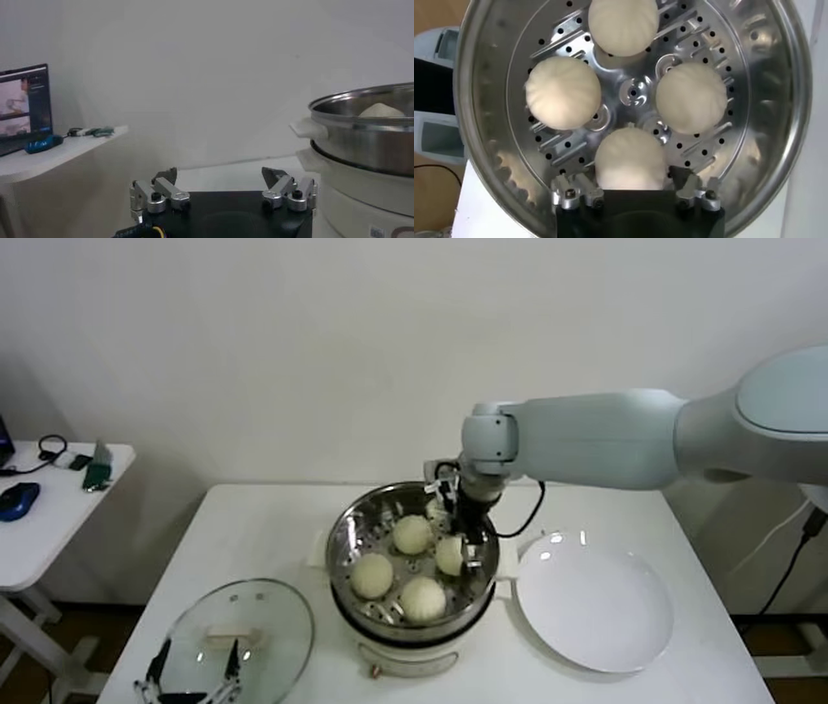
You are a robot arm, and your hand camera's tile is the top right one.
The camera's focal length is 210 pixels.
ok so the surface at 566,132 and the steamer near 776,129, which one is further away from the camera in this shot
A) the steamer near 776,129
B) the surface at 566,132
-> B
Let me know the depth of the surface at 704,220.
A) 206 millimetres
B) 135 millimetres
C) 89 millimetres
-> B
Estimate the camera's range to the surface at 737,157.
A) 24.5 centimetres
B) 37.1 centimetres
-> A
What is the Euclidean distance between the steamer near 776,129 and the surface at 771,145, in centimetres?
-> 1.7 centimetres
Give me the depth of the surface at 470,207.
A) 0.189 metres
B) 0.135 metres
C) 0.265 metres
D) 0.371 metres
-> D
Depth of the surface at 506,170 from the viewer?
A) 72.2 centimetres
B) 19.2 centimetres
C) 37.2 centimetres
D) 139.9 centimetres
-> B
